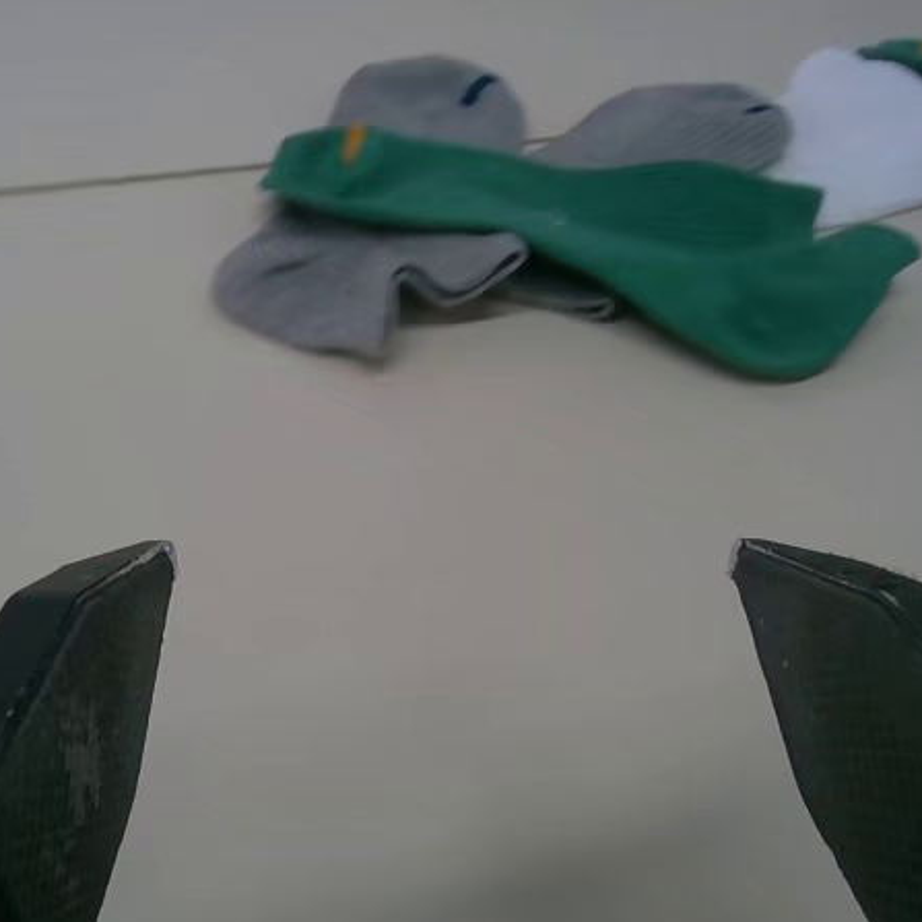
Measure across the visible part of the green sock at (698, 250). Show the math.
Actual size ≈ 17.4 cm
Opposite edges: (386, 132), (869, 315)
Size in pixels = sqrt((869 - 386)^2 + (315 - 132)^2) = 517 px
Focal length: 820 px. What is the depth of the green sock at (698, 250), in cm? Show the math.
Depth = focal length * actual size / size in pixels = 820 * 17.4 / 517 = 27.6 cm
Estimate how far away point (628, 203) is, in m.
0.280
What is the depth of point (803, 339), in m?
0.243
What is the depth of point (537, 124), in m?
0.380
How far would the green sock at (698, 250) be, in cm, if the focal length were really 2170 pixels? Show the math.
Depth = focal length * actual size / size in pixels = 2170 * 17.4 / 517 = 73.0 cm
